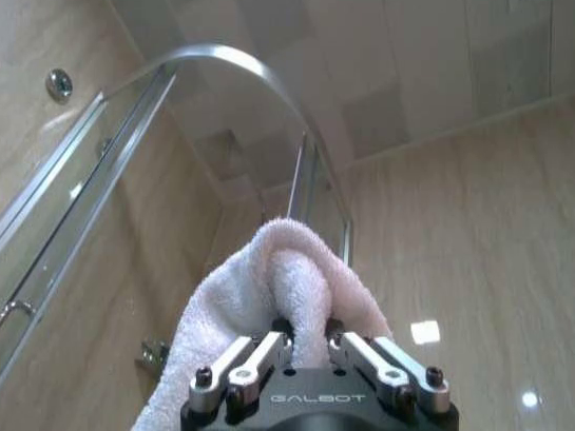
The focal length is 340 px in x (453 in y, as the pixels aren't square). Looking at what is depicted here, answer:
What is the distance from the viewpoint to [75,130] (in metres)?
1.41

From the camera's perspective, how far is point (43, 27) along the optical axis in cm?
137.0

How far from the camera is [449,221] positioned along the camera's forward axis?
4.441 feet

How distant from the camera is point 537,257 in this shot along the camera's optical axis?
3.714ft

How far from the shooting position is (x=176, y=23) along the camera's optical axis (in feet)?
5.28

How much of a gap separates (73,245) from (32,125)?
0.70 meters

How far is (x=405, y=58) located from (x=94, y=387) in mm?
1570

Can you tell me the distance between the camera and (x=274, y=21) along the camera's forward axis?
146.0 cm

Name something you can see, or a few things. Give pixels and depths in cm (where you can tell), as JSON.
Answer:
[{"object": "shower enclosure", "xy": [213, 76]}, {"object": "towel", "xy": [265, 317], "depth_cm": 19.9}]

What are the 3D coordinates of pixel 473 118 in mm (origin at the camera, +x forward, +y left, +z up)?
(1498, -821, 323)

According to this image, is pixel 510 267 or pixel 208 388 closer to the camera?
pixel 208 388

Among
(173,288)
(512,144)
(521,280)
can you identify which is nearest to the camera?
(521,280)

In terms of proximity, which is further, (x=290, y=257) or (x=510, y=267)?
(x=510, y=267)

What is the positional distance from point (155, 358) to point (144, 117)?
81.0 centimetres

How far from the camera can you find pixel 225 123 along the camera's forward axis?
1.71 metres

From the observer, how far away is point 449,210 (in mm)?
1378

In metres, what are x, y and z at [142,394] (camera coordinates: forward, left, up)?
(1.465, 0.620, -0.577)

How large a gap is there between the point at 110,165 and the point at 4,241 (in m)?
0.48
